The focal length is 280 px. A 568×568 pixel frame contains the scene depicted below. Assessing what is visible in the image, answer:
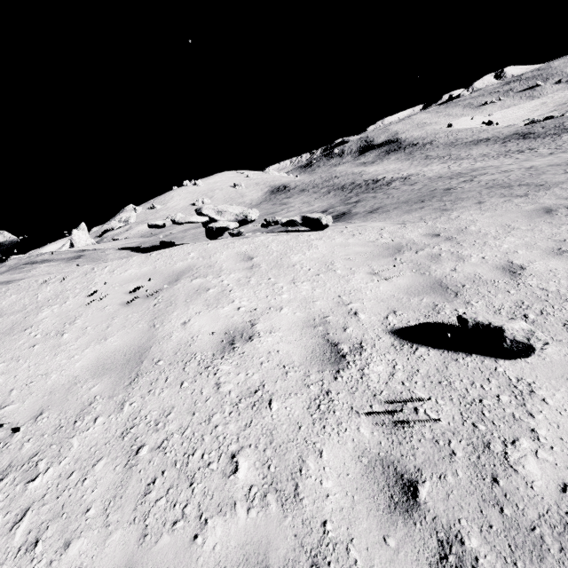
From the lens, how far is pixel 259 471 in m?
2.04

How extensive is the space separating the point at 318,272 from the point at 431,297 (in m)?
1.78

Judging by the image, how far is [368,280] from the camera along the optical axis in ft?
15.2

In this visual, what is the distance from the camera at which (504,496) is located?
1.75m

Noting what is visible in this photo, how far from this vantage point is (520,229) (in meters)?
5.82

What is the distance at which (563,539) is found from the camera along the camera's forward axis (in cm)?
153

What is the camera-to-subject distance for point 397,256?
5508 millimetres

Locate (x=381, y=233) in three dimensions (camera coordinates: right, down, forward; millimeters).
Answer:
(2298, -1186, 6715)

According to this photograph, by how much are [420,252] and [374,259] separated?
1.08 meters

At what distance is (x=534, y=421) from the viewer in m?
2.14

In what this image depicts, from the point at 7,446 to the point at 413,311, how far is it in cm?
461

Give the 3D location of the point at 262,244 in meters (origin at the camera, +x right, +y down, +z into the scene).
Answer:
(-0.46, -0.84, 6.03)

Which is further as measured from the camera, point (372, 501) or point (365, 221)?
point (365, 221)

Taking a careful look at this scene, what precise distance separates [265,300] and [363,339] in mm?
1462

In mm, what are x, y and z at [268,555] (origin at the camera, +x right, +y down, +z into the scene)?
(-90, 1568, 1643)

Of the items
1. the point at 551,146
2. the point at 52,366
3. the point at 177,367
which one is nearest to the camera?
the point at 177,367

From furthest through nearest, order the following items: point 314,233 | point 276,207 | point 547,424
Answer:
1. point 276,207
2. point 314,233
3. point 547,424

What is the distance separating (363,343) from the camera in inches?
129

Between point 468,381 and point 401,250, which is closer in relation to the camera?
point 468,381

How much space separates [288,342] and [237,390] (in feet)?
2.81

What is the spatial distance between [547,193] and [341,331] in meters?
9.10

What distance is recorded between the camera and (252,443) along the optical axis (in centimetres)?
222

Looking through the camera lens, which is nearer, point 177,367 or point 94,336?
point 177,367
